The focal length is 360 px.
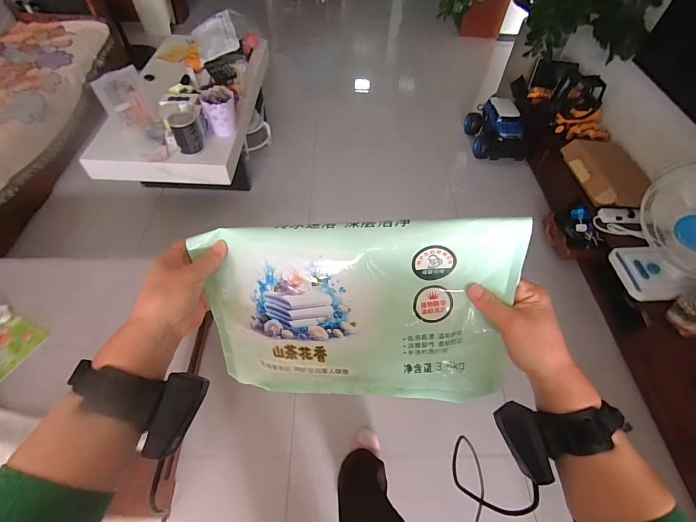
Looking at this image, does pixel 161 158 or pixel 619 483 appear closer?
pixel 619 483

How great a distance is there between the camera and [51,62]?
6.316 ft

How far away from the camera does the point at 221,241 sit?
384mm

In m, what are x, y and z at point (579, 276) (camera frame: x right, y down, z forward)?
(1.126, 0.077, 1.735)

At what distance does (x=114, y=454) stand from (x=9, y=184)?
75.09 inches

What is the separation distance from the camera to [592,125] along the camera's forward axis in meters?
1.796

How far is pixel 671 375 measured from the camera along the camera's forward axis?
3.929ft

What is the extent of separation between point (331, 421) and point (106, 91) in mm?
1540

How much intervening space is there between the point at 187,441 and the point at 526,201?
192.4cm

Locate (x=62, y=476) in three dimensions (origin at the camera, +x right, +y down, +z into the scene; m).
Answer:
(-0.213, 0.161, 0.266)

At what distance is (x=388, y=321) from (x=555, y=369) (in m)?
0.161

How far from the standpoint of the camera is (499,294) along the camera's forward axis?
0.359 meters

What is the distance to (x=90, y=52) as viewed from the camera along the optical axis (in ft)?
6.837

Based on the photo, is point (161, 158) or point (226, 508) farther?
point (161, 158)

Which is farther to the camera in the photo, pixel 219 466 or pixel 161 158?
pixel 161 158

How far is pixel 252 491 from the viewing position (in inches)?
45.02

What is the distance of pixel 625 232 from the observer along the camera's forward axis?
1484 mm

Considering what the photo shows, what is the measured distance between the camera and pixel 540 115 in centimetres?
193.0

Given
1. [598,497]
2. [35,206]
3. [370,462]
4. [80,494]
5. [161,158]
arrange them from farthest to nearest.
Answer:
[35,206]
[161,158]
[370,462]
[598,497]
[80,494]

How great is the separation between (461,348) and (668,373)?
1.295m

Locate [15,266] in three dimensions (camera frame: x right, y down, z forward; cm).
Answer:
(-108.8, 1.7, 116.7)

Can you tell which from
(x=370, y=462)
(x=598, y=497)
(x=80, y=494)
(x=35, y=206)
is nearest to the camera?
(x=80, y=494)
